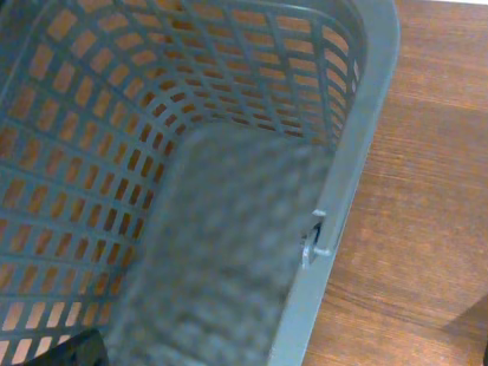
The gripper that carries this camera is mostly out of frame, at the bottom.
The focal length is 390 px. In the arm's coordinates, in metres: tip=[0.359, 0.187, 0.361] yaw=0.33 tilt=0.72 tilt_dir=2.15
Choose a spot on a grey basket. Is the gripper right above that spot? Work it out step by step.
Grey basket: at (149, 128)
Where the gripper would land: (364, 315)
Error right in the image ≈ -0.243 m
Error up in the image ≈ 0.215 m
Image right, in the arm's axes = (cos(yaw), sin(yaw)) = (cos(0.33), sin(0.33)) = (0.946, 0.324)
Image up, in the arm's axes = (-sin(yaw), cos(yaw)) = (-0.324, 0.946)
Move = error right × image right + error up × image up = -0.243 × (0.946, 0.324) + 0.215 × (-0.324, 0.946) = (-0.300, 0.125) m
New position = tip + move = (0.359, 0.187) + (-0.300, 0.125) = (0.059, 0.312) m
Distance to move = √((-0.300)² + 0.125²) = 0.325 m
Lined up (within 0.02 m)? 0.325 ≥ 0.02, so no
